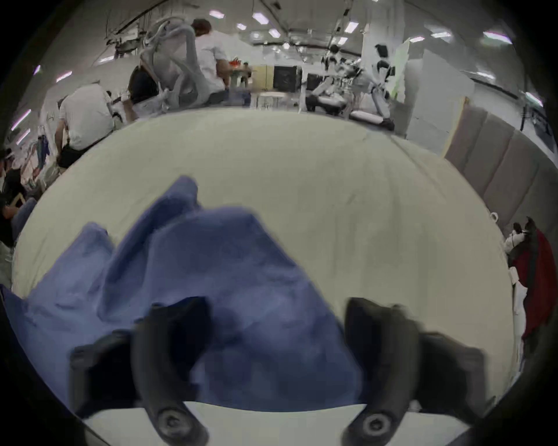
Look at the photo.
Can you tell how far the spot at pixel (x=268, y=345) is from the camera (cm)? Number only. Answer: 8.2
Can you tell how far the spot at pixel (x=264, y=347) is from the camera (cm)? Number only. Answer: 8.1
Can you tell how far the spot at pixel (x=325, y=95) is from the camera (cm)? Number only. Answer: 258.1
